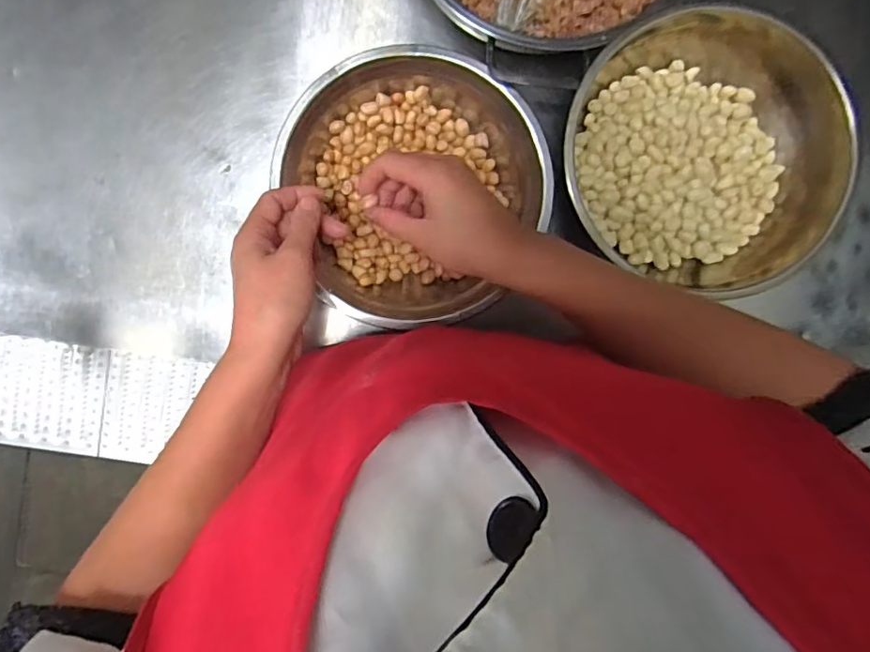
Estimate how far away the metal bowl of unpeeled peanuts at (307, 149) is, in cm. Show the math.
Opposite edges: (411, 43), (411, 328)
Actual span ~ 25.3 cm
Span in pixels = 328 - 43 = 285 px
Focal length ~ 530 px
Distance = focal length * actual span / span in pixels = 530 * 25.3 / 285 = 47.0 cm
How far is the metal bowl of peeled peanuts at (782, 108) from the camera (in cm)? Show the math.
Opposite edges: (563, 151), (859, 151)
Actual span ~ 25.8 cm
Span in pixels = 859 - 563 = 296 px
Distance = focal length * actual span / span in pixels = 530 * 25.8 / 296 = 46.2 cm
